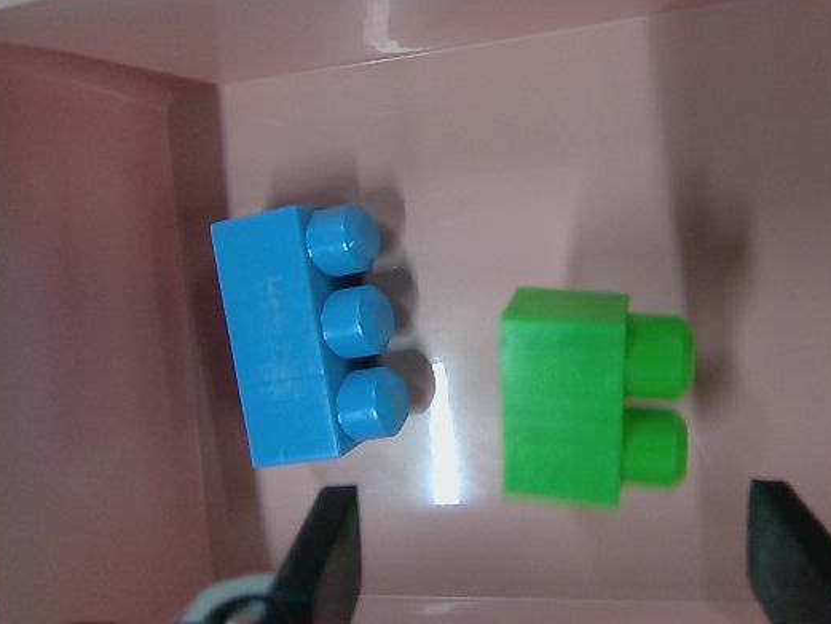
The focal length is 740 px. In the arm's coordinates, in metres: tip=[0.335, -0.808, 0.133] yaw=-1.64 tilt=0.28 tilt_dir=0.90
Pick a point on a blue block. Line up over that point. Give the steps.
Blue block: pixel (299, 321)
Where the gripper would land: (589, 436)
Offset right in the picture ~ -0.110 m
Offset up in the picture ~ 0.035 m
Picture right, in the arm's axes = (cos(yaw), sin(yaw)) = (cos(-1.64), sin(-1.64)) = (-0.069, -0.998)
Picture up, in the arm's axes = (-sin(yaw), cos(yaw)) = (0.998, -0.069)
Move = offset right * picture right + offset up * picture up = -0.110 * (-0.069, -0.998) + 0.035 * (0.998, -0.069) = (0.043, 0.107) m
Goal = tip + move = (0.335, -0.808) + (0.043, 0.107) = (0.378, -0.701) m
Length of the move = sqrt(0.043**2 + 0.107**2) = 0.115 m
Lined up before moving (within 0.02 m)? 0.115 >= 0.02, so no
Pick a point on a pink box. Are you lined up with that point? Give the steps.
Pink box: pixel (701, 88)
Where the gripper would land: (589, 436)
Offset right in the picture ~ 0.038 m
Offset up in the picture ~ 0.117 m
Picture right, in the arm's axes = (cos(yaw), sin(yaw)) = (cos(-1.64), sin(-1.64)) = (-0.069, -0.998)
Picture up, in the arm's axes = (-sin(yaw), cos(yaw)) = (0.998, -0.069)
Move = offset right * picture right + offset up * picture up = 0.038 * (-0.069, -0.998) + 0.117 * (0.998, -0.069) = (0.114, -0.046) m
Goal = tip + move = (0.335, -0.808) + (0.114, -0.046) = (0.449, -0.854) m
Length of the move = sqrt(0.114**2 + (-0.046)**2) = 0.123 m
Lined up (within 0.02 m)? 0.123 >= 0.02, so no
